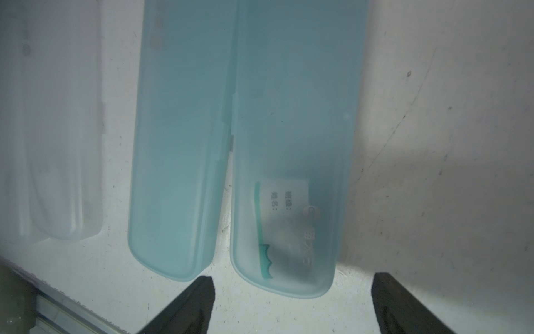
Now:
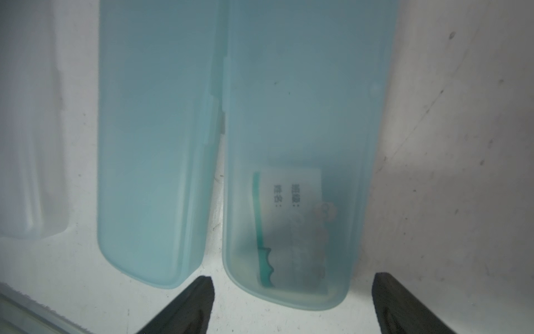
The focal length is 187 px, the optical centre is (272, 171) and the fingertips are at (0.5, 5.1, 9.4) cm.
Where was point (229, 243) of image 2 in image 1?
[235, 242]
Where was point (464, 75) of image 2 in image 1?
[421, 103]
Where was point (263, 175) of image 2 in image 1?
[263, 184]
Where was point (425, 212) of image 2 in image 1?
[397, 215]
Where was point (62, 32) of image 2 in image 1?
[107, 73]
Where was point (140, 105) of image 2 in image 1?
[166, 129]
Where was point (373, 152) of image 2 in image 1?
[348, 166]
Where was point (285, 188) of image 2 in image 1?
[280, 194]
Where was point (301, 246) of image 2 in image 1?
[293, 243]
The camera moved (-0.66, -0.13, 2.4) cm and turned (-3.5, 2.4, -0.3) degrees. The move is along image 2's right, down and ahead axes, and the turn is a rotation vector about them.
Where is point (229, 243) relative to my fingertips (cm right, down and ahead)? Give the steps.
Match in image 1: (235, 242)
Lens distortion: small
Without the rotation = (235, 242) rotated by (3.5, -2.4, 0.3) degrees = (227, 230)
Parallax in y = 230 - 243 = -13 px
Pixels from centre = 230 - 171 = 59 px
Depth = (focal length * move down - pixels from centre * move ahead) / parallax = (187 * (-0.13) - 59 * 2.4) / (-13) = (-24.31 - 141.6) / (-13) = -165.91 / (-13) = 12.8 cm
Right of the camera ~ -3.0 cm
Down from the camera ~ 4.6 cm
Offset = (right, down, depth) - fingertips = (-3.0, 4.6, 12.8) - (0.5, 5.1, 9.4) = (-3.5, -0.5, 3.4) cm
Would the fingertips close on that exact spot? no
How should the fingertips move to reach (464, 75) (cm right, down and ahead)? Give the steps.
Match in image 1: (421, 103)
Lens distortion: small
Without the rotation = (421, 103) rotated by (3.5, -2.4, 0.3) degrees = (412, 93)
Parallax in x = 412 - 464 = -52 px
Pixels from centre = 412 - 272 = 140 px
Depth = (focal length * move right - pixels from centre * move ahead) / parallax = (187 * (-0.66) - 140 * 2.4) / (-52) = (-123.42 - 336) / (-52) = -459.42 / (-52) = 8.8 cm
Right of the camera ~ 9.1 cm
Down from the camera ~ -4.3 cm
Offset = (right, down, depth) - fingertips = (9.1, -4.3, 8.8) - (0.5, 5.1, 9.4) = (8.6, -9.4, -0.6) cm
Would the fingertips close on that exact spot? no
